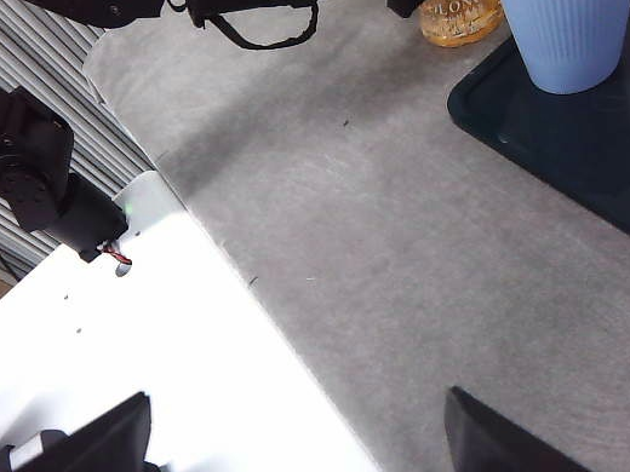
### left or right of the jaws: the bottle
Right

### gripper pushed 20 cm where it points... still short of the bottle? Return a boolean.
True

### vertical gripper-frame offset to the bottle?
Up 10.4 cm

